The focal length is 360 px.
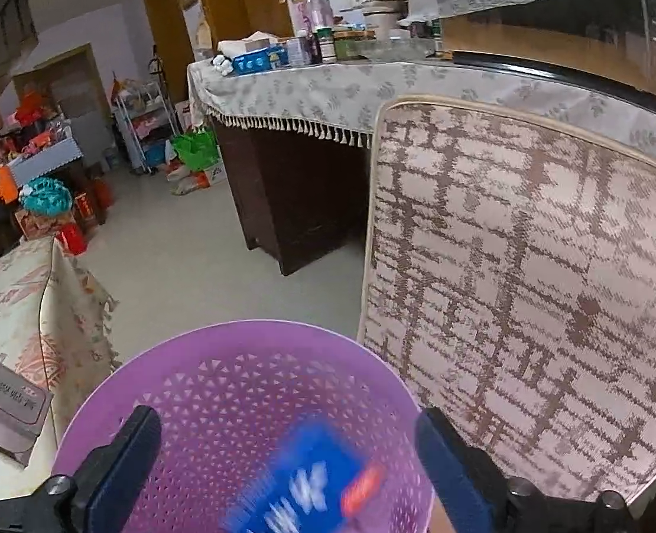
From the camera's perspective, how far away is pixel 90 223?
98.65 inches

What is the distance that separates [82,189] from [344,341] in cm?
307.7

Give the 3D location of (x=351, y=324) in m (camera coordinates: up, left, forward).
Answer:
(-0.214, -0.090, 1.334)

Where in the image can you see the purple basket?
[200, 370]

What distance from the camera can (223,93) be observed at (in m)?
1.246

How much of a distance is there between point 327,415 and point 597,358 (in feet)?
0.744

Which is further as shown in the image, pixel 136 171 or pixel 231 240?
pixel 136 171

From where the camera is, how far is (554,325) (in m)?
0.259

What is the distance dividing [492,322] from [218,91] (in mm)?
1331

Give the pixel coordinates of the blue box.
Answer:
(294,517)

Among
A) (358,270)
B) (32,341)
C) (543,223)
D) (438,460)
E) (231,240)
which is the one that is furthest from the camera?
(231,240)

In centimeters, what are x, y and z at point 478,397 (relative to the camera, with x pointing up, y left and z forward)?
(-13.2, -16.3, 34.2)

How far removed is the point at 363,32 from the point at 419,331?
0.850 meters

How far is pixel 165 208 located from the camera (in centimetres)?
259.1

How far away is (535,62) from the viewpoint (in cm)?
47.6

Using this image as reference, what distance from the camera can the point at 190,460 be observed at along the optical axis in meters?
0.237

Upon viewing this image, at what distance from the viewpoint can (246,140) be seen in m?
1.302

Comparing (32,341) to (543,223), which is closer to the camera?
(543,223)

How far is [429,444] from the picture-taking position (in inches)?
3.81
